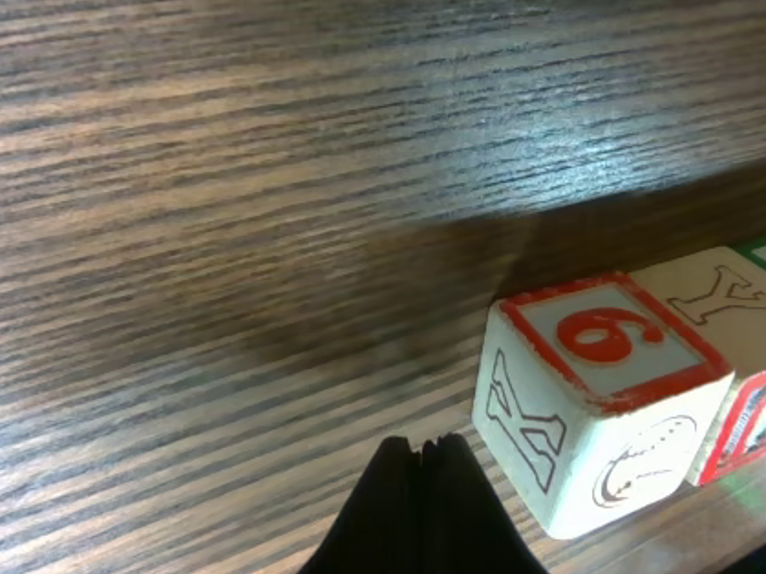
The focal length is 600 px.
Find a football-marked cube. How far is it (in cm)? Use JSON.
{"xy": [602, 384], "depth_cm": 8.7}
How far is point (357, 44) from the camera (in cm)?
6.9
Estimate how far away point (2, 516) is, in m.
0.082
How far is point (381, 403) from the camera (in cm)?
10.4
